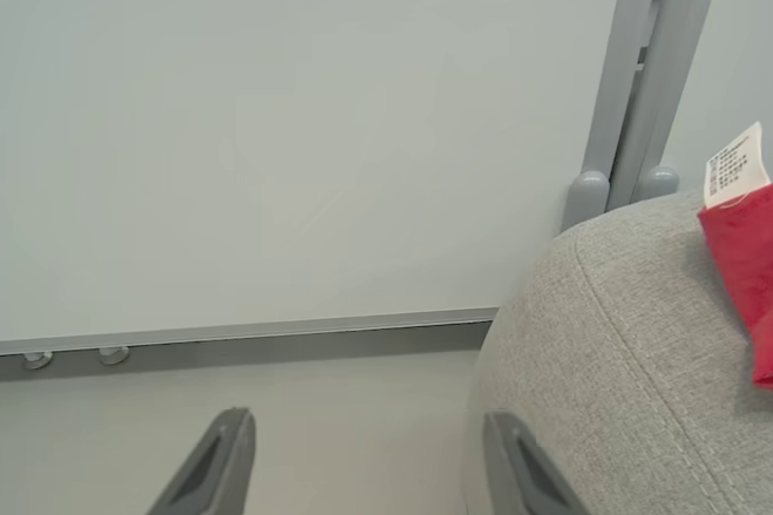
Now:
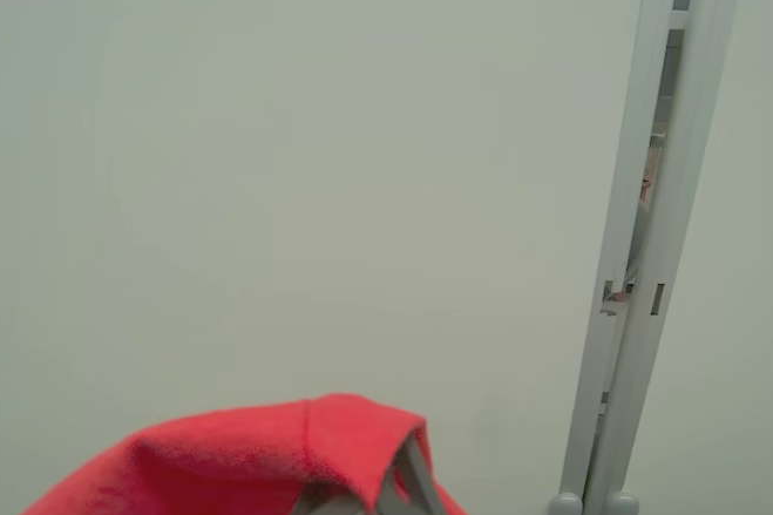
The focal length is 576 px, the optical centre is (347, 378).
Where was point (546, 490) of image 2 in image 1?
[563, 175]
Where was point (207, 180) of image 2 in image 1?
out of view
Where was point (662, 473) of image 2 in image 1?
[711, 138]
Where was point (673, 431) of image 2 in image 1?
[734, 75]
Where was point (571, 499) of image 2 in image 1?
[596, 179]
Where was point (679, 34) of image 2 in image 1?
out of view
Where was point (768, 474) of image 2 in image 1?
out of view
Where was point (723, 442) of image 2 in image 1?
out of view
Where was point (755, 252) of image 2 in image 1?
out of view
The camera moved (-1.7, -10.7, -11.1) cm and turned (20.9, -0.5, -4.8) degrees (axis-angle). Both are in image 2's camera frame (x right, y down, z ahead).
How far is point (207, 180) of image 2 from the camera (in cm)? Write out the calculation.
Same point in image 1: out of view, so can't triangulate
Estimated depth ≈ 57.0 cm
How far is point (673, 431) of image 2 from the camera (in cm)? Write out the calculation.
Same point in image 1: (734, 75)
Lens distortion: too large to triangulate
Estimated depth ≈ 66.4 cm
